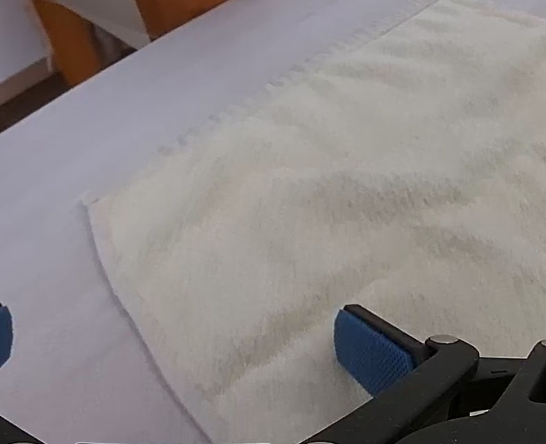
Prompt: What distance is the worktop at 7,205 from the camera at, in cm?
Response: 25.6 cm

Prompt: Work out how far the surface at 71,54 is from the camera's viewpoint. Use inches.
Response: 37.2 in

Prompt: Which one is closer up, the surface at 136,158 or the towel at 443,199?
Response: the towel at 443,199

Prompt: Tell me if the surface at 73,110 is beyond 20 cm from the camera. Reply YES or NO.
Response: YES

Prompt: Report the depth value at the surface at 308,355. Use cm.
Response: 17.0 cm

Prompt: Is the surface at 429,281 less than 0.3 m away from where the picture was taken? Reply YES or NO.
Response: YES

